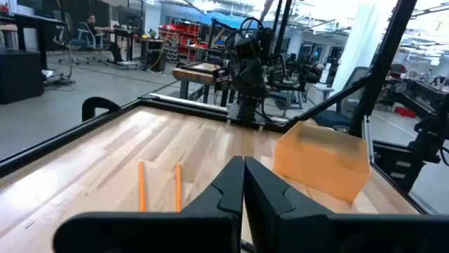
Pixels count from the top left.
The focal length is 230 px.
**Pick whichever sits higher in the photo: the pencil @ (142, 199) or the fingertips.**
The fingertips

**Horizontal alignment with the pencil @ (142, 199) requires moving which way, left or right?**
Left

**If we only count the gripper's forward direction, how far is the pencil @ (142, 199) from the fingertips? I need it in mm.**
Approximately 187 mm

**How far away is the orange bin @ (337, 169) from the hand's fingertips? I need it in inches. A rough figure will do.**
Approximately 15 in

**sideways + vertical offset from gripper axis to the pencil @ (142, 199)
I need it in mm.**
Left: 137 mm, then down: 161 mm

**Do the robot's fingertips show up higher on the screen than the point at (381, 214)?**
Yes

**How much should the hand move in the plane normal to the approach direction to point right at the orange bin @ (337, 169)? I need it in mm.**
Right: 204 mm, then down: 167 mm

